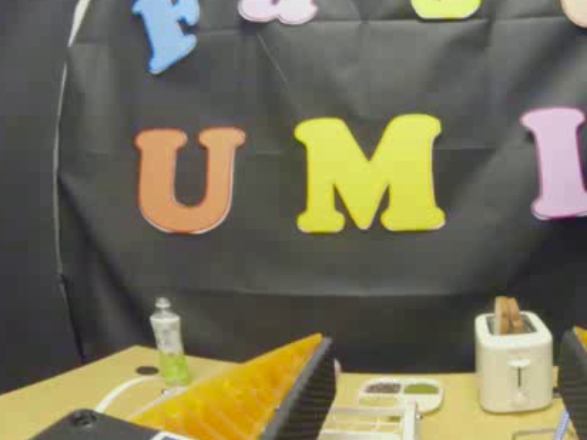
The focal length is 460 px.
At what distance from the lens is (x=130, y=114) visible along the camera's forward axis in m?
1.215

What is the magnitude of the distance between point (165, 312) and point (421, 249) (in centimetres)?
58.7

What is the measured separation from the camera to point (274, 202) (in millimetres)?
1112

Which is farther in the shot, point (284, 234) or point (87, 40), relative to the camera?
point (87, 40)

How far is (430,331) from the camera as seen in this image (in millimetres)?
1013

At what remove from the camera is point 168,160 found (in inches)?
46.51

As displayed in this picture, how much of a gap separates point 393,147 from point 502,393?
667 mm

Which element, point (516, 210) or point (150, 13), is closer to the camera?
point (516, 210)

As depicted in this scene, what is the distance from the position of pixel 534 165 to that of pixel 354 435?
77.9 cm

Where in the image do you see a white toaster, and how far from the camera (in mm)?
[515, 360], 642 mm

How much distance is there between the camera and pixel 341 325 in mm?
1068

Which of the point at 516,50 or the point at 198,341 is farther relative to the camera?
the point at 198,341

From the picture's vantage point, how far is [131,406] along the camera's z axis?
75.3cm

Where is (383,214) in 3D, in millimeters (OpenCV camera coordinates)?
(207, -15, 1042)

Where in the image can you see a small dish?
(401,390)

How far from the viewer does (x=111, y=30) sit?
1252mm

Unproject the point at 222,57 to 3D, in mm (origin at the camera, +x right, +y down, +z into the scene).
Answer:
(-213, -476, 1154)

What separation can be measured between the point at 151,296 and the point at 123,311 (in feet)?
0.392

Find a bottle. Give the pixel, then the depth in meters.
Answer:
[170,342], 0.875 meters

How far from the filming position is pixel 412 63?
3.381 ft
